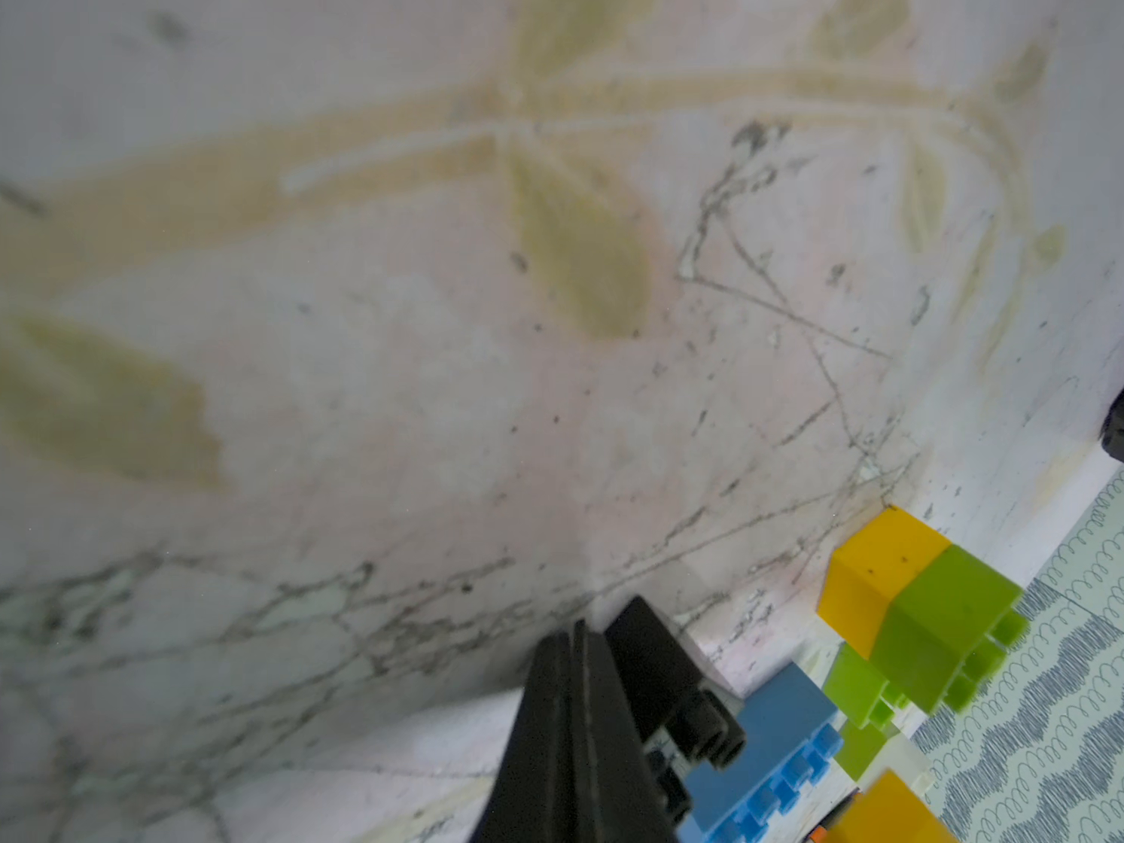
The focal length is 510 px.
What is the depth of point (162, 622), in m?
0.053
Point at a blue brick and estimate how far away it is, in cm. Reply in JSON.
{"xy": [793, 741], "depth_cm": 16.5}
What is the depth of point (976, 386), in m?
0.169
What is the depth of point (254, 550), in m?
0.055
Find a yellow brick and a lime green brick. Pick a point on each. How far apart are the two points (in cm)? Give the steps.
Yellow brick: at (893, 549), depth ≈ 15.8 cm
Lime green brick: at (953, 625), depth ≈ 13.8 cm
Difference across the image ≈ 1.4 cm
Depth difference = 15.8 − 13.8 = 2.0 cm
Total distance = √(difference across the image² + depth difference²) = √(1.4² + 2.0²) = 2.4 cm
